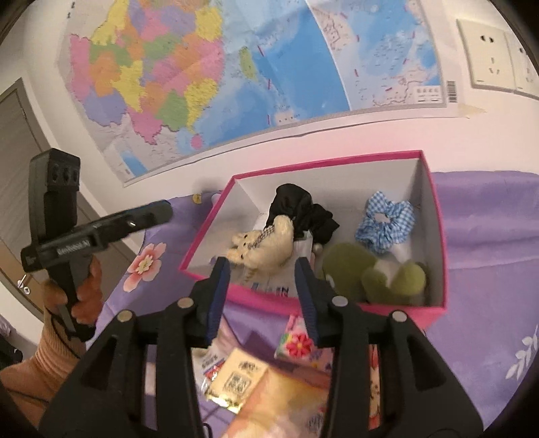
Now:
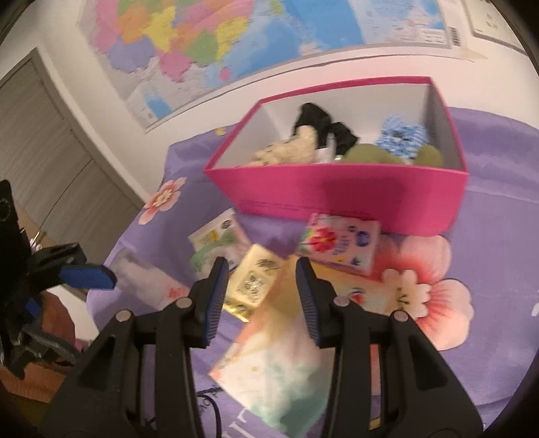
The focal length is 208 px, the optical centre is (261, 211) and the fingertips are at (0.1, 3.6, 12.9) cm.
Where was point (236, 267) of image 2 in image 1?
[221, 364]
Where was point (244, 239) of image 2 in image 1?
[227, 333]
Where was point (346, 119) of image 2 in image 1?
[327, 197]
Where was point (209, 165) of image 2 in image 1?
[183, 265]
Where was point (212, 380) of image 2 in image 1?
out of view
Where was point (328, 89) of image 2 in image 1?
[307, 168]
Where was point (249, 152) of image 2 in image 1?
[225, 236]
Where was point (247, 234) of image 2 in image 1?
[229, 326]
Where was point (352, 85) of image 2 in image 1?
[333, 164]
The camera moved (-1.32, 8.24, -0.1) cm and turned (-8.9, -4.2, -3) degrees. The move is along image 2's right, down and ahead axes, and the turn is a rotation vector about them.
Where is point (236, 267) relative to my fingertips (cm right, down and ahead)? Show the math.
In image 1: (221, 364)
Lens distortion: too large to triangulate
Estimated depth ≈ 22.6 cm
Right of the camera ≈ -2.7 cm
Down from the camera ≈ 6.3 cm
Offset = (right, down, depth) − fingertips = (-2.7, 6.3, 22.6) − (0.1, 3.6, 12.9) = (-2.8, 2.7, 9.7) cm
Is that point where the fingertips would close? no
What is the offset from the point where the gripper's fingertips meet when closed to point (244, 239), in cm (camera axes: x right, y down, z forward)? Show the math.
In image 1: (227, 333)
Lens distortion: too large to triangulate
Estimated depth ≈ 26.5 cm
Right of the camera = (x − centre x) × depth ÷ focal length = (244 − 261) × 26.5 ÷ 208 = -2.2 cm
Down from the camera = (y − centre y) × depth ÷ focal length = (239 − 211) × 26.5 ÷ 208 = 3.6 cm
Offset = (right, down, depth) − fingertips = (-2.2, 3.6, 26.5) − (0.1, 3.6, 12.9) = (-2.3, 0.0, 13.6) cm
Is that point where the fingertips would close? no
